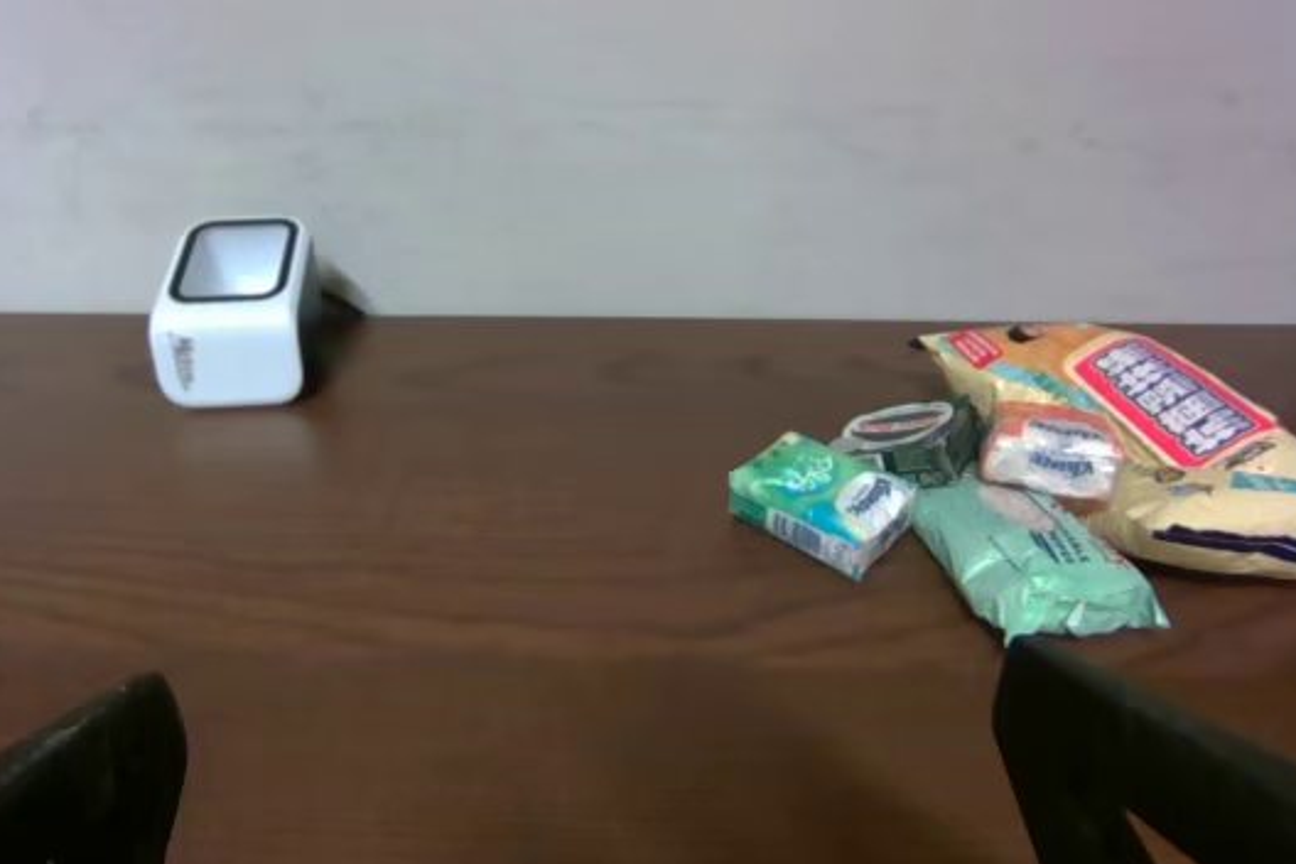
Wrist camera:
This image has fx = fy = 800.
Operator: Judging by the image, how wide do you think the green packet seen at [813, 494] is? Tell me briefly.
Robot: Best guess: 51 mm.
Operator: How long is the green packet seen at [813, 494], measured along its longest visible side? Tell me briefly.
Robot: 76 mm end to end.
